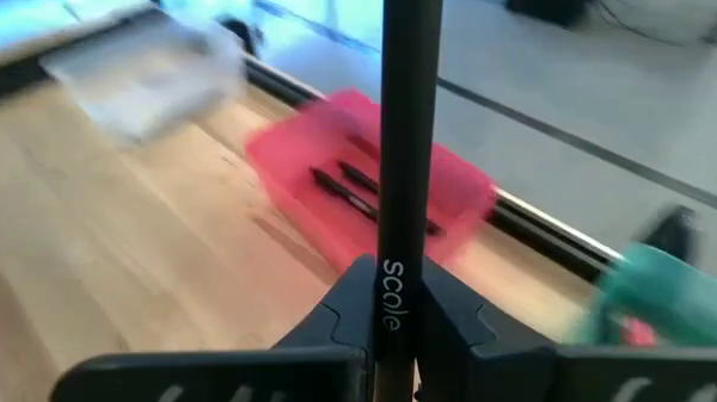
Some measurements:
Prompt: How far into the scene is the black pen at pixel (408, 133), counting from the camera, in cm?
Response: From where the picture was taken, the black pen at pixel (408, 133) is about 7.5 cm away.

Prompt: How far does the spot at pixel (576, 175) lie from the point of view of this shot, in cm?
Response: The spot at pixel (576, 175) sits 158.0 cm from the camera.

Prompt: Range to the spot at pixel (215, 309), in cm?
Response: The camera sees the spot at pixel (215, 309) at a depth of 30.5 cm.

